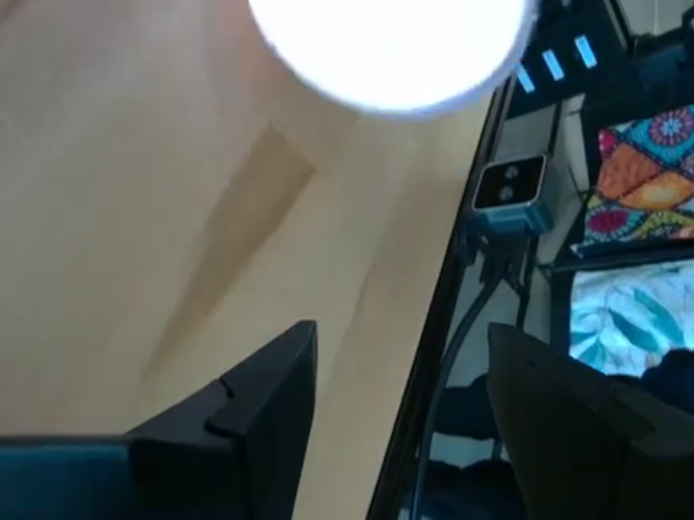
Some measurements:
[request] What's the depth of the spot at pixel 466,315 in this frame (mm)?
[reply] 277 mm
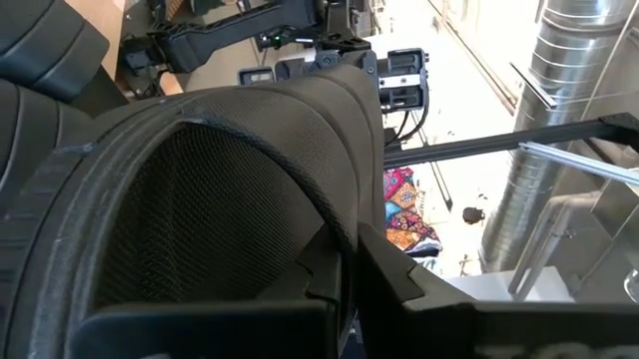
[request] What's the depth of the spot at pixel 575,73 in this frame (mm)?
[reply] 2126 mm
